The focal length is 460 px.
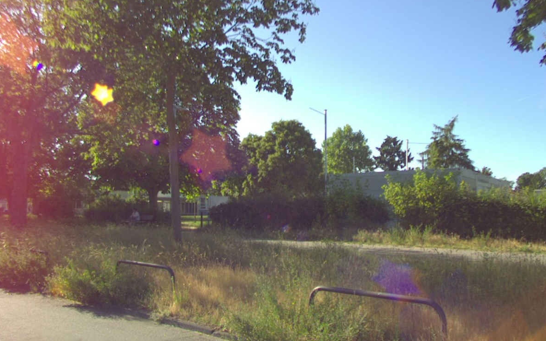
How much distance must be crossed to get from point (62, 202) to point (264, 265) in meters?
25.7

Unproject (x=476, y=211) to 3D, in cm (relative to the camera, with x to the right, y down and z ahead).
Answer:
(646, 128, 1507)

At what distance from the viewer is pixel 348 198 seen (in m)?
17.4

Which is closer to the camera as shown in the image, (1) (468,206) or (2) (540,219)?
(2) (540,219)

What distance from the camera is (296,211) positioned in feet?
62.5

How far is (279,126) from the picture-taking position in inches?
1603

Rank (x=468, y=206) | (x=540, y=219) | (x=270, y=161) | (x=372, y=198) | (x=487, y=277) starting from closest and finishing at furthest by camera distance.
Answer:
(x=487, y=277) → (x=540, y=219) → (x=468, y=206) → (x=372, y=198) → (x=270, y=161)

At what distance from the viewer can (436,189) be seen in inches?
626

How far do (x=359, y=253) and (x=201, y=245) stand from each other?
3451 millimetres

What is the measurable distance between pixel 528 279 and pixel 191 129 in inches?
844

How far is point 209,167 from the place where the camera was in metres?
27.2

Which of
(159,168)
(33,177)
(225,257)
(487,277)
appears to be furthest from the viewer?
(33,177)

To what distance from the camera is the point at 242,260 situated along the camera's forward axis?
9.70 metres

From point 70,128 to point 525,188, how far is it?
54.2 feet

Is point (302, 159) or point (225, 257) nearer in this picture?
point (225, 257)

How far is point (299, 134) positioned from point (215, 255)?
3040 cm

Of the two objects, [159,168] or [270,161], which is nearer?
[159,168]

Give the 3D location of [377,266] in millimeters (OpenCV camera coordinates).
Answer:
(2134, 1912, 9519)

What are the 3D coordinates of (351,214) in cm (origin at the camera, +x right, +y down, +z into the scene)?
(288, 159, 1726)

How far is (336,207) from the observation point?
57.8 ft

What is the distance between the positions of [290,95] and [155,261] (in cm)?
442

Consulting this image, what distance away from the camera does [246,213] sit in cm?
2088

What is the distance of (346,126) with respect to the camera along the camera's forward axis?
6849cm
